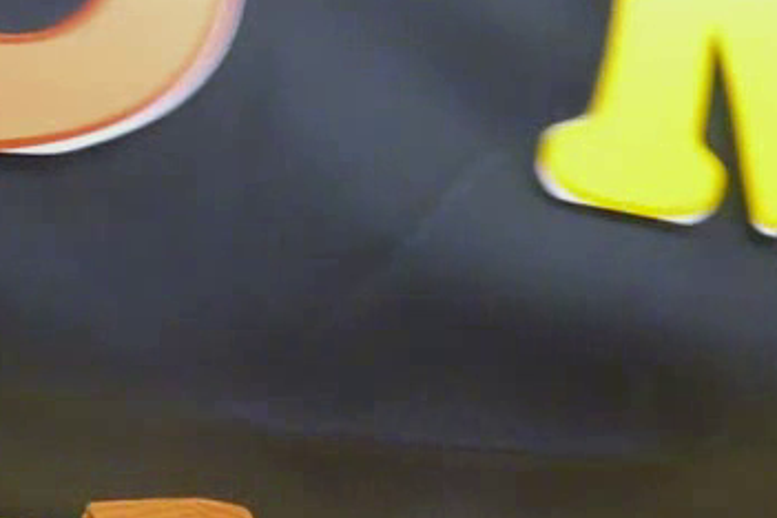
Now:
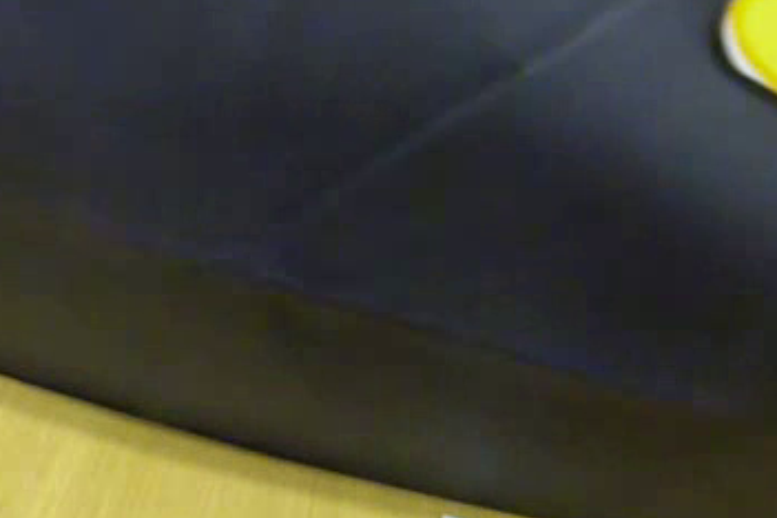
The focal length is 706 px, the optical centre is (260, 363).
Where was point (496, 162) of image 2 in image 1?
[406, 310]
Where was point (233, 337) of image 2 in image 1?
[247, 474]
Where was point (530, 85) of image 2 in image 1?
[415, 248]
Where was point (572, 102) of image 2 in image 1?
[450, 253]
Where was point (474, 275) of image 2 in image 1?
[414, 396]
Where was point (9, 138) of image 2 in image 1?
[51, 346]
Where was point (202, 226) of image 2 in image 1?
[205, 394]
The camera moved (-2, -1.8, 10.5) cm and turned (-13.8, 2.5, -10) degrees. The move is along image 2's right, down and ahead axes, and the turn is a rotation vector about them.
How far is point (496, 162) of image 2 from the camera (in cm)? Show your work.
In image 1: (406, 310)
Lens distortion: too large to triangulate
Depth ≈ 27.2 cm
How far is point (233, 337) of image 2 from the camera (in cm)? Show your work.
In image 1: (247, 474)
Lens distortion: too large to triangulate
Depth ≈ 37.0 cm
